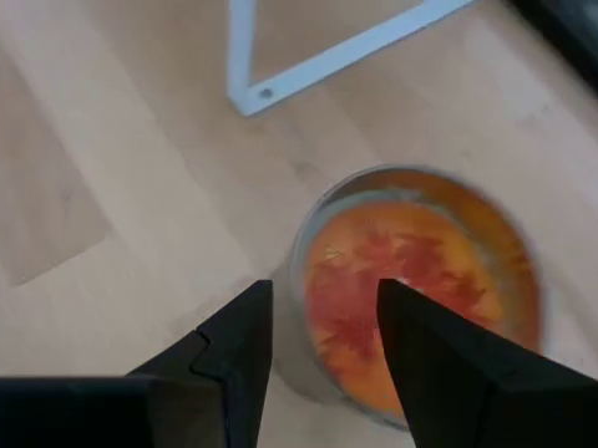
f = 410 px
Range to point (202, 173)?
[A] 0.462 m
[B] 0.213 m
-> [B]
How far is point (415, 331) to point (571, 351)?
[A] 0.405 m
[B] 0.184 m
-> [B]
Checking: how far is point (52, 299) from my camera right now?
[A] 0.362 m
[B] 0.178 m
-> [B]
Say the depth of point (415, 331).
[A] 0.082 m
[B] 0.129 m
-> [A]
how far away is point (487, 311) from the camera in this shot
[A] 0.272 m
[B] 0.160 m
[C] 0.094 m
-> [B]
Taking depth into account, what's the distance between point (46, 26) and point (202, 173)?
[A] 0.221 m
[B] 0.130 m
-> [B]
